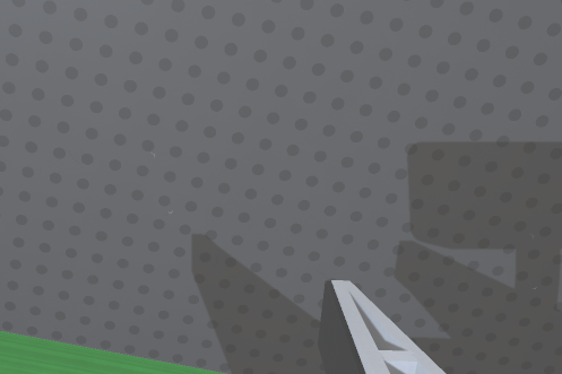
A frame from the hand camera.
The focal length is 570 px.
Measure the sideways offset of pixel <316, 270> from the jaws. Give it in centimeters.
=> Right by 6.5 cm
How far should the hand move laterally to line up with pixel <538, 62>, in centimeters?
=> Right by 14.6 cm
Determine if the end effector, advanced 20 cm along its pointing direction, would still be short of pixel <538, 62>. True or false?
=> False
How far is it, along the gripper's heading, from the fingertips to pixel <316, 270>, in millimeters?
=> 120 mm
